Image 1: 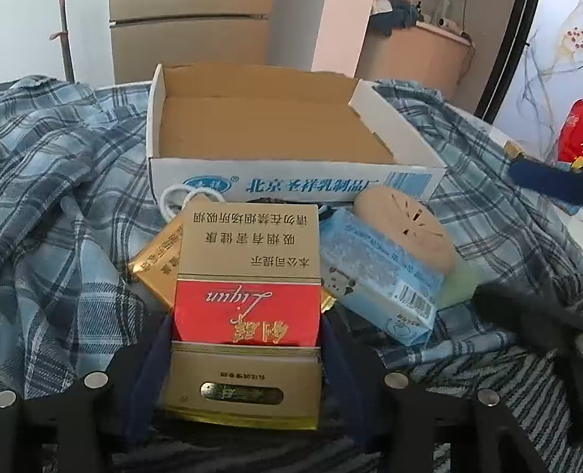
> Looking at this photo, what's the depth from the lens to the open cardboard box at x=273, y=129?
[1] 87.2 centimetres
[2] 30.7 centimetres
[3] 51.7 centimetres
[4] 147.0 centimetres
2
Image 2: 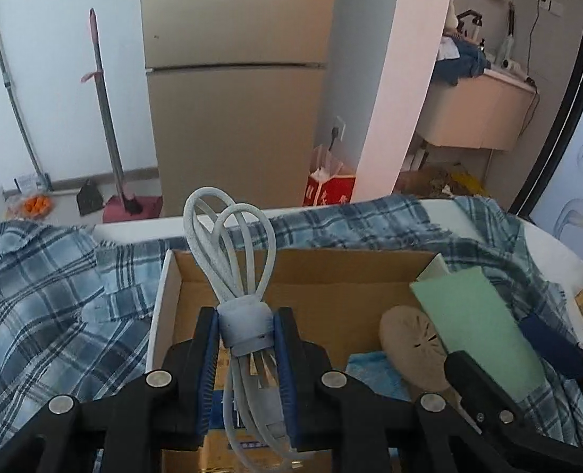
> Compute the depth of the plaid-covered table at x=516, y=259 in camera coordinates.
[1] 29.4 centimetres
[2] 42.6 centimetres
1
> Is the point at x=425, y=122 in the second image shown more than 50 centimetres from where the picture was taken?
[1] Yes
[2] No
1
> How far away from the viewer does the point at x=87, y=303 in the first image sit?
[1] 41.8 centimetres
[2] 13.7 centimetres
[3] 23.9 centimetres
2
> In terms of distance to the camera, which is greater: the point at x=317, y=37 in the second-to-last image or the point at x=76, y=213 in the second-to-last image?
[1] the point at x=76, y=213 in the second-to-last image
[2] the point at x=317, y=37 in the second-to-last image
2
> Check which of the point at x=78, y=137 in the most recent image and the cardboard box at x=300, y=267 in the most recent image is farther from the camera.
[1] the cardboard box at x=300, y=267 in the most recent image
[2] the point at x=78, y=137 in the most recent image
2
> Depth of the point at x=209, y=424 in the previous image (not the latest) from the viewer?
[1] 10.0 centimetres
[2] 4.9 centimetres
1
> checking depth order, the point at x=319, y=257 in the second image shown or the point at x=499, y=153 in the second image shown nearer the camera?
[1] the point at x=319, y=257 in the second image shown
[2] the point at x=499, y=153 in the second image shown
1
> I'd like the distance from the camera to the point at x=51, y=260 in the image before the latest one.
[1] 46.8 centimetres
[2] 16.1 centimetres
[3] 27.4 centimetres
2
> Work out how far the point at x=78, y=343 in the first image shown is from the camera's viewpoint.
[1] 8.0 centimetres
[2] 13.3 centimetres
2
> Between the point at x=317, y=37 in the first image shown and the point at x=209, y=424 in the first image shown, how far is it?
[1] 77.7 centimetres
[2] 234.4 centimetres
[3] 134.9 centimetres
3
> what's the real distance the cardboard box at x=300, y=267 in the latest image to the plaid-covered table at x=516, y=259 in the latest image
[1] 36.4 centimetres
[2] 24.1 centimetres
2
